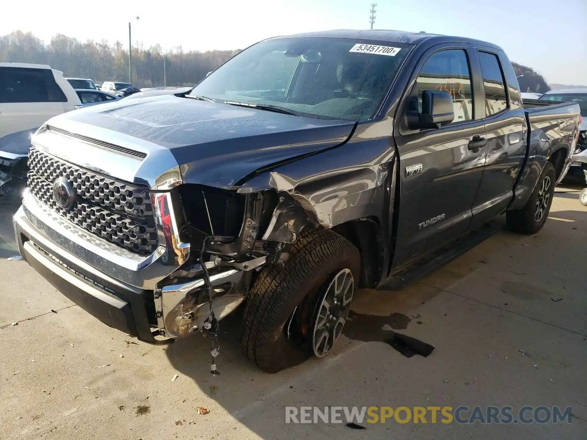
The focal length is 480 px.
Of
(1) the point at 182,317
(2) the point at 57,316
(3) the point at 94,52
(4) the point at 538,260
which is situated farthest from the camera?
(3) the point at 94,52

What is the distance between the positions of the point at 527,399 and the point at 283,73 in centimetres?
280

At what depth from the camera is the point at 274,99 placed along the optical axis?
342cm

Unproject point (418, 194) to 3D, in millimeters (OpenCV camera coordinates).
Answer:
(876, -181, 3336)

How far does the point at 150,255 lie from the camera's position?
90.7 inches

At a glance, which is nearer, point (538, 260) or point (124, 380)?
point (124, 380)

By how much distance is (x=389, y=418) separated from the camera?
2711 millimetres

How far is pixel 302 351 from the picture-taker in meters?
3.04

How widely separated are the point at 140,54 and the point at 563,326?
74.0m

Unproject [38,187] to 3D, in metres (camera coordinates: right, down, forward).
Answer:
(-1.61, -0.20, 3.01)

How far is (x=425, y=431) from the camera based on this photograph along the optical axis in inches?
104

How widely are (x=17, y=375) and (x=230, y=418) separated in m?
1.32

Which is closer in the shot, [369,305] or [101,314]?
[101,314]

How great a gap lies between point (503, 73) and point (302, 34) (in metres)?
2.07

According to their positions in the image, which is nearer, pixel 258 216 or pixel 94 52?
pixel 258 216

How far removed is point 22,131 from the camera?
245 inches

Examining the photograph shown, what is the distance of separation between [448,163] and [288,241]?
1.69 meters

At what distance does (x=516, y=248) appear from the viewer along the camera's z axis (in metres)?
5.78

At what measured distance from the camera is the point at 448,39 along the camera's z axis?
12.5 ft

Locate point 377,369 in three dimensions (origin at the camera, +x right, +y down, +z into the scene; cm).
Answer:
(55, 98, 313)

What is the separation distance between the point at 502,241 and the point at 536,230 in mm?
557

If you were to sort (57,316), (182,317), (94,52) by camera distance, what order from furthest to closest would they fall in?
(94,52) → (57,316) → (182,317)

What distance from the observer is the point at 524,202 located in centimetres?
547
